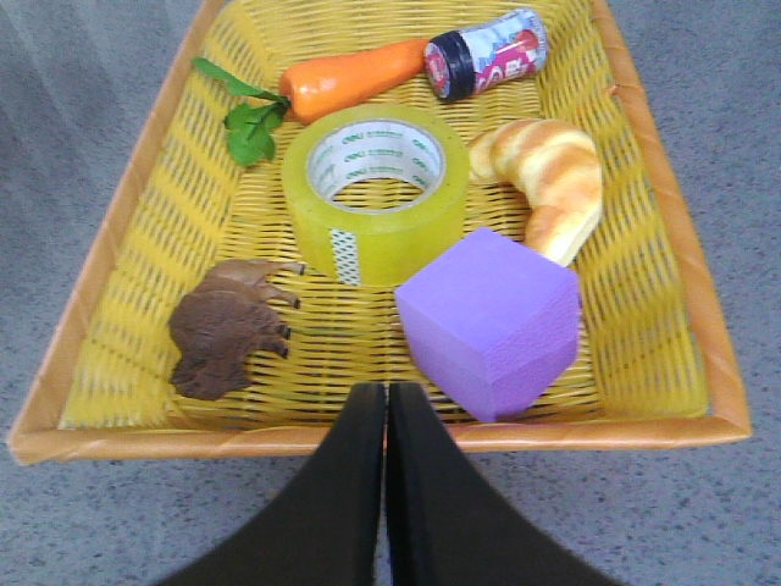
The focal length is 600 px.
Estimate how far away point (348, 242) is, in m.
0.33
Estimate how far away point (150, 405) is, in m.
0.29
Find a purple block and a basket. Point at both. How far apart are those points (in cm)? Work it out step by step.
Purple block: at (489, 314), depth ≈ 25.8 cm
Basket: at (652, 381), depth ≈ 27.0 cm
Offset in the image plane ≈ 8.0 cm
Depth offset = 27.0 - 25.8 = 1.2 cm
Distance = √(offset in the image plane² + depth offset²) = √(8.0² + 1.2²) = 8.1 cm
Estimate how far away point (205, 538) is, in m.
0.28
